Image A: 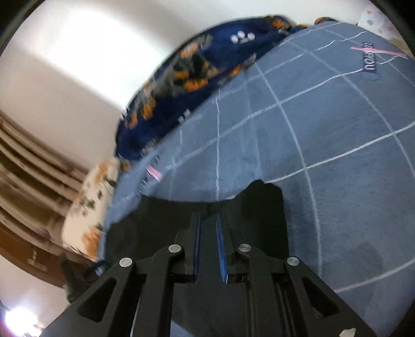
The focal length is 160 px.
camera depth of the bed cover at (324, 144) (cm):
14.0
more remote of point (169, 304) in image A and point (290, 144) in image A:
point (290, 144) in image A
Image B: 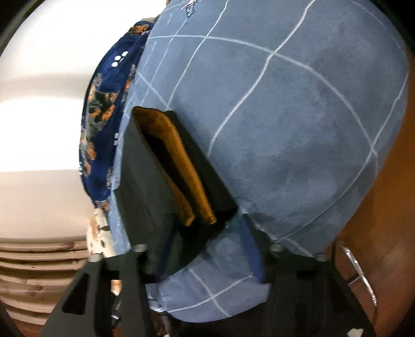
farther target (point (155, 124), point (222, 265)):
point (155, 124)
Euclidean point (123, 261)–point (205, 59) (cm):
21.2
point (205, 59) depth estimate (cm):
15.7
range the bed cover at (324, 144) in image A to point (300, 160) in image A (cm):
3.6
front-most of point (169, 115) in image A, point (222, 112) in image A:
point (222, 112) in image A
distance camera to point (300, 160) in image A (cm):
15.7
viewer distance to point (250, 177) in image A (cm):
19.7
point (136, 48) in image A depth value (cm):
38.0
